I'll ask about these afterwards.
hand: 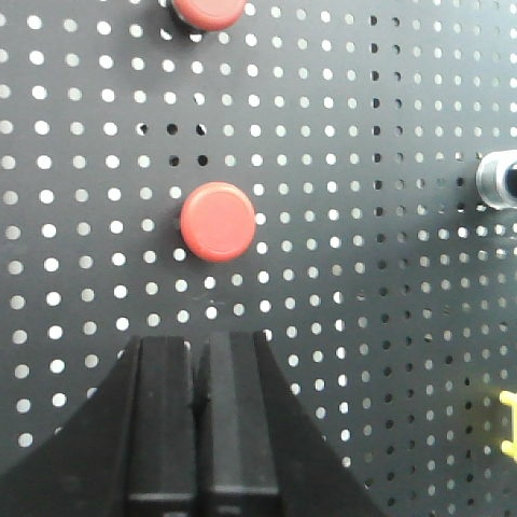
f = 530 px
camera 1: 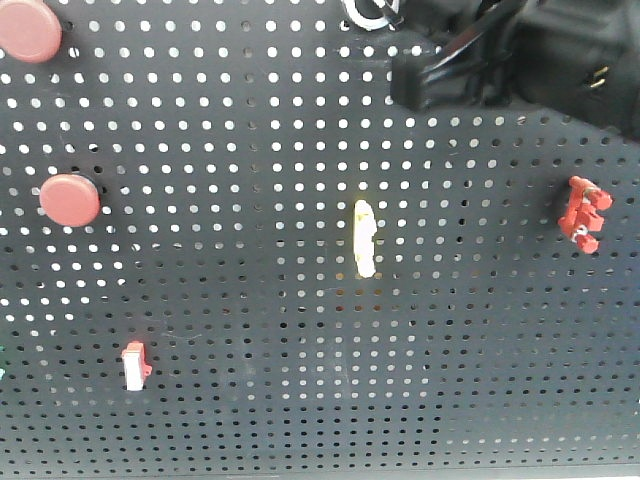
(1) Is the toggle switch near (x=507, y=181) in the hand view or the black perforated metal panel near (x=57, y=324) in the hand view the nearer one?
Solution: Looks like the black perforated metal panel.
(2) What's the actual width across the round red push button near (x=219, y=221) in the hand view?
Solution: I'd say 3.8 centimeters.
